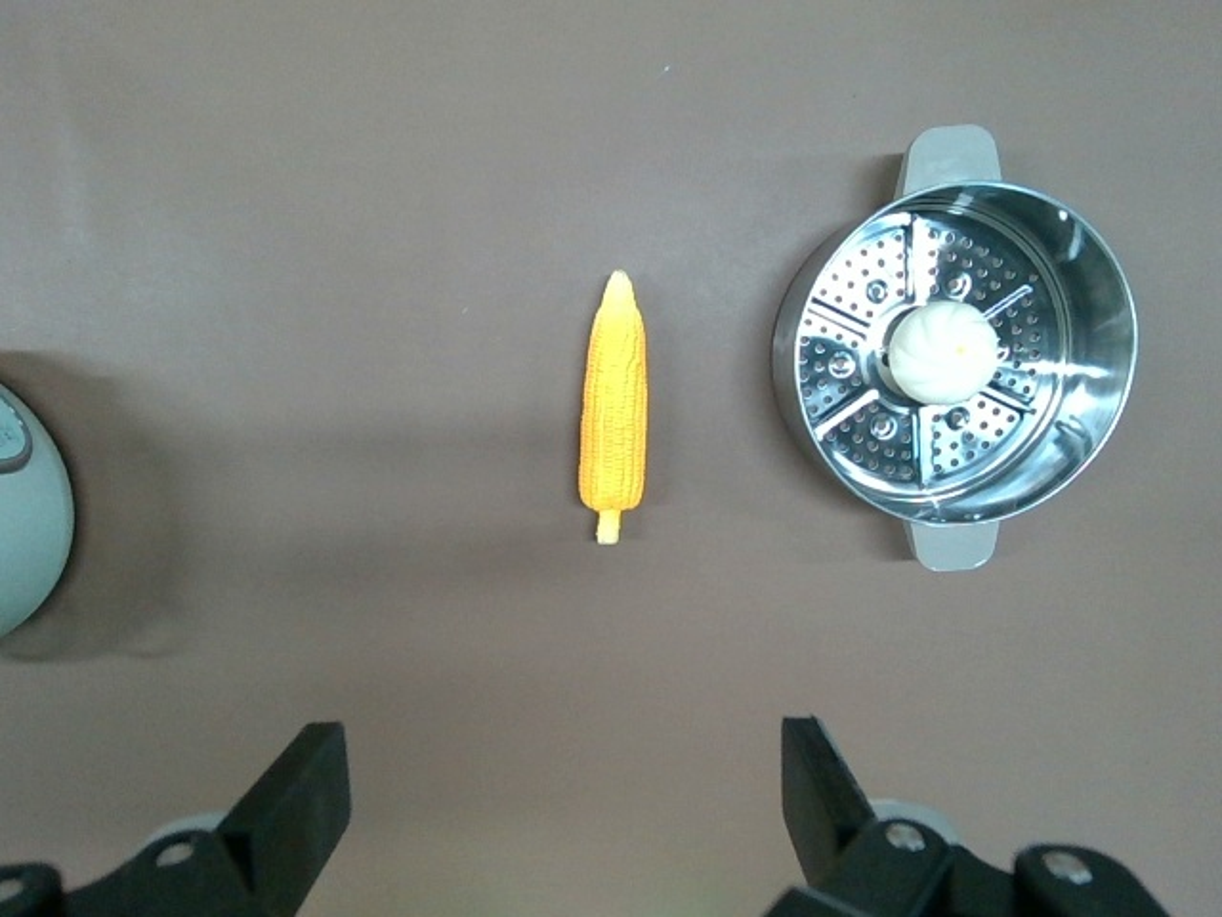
Side to side, the width of the corn at (615, 409) is about five centimetres.
The corn at (615, 409) has a depth from the camera of fifty-five centimetres.
A ruler laid along the corn at (615, 409) would read about twenty-one centimetres.
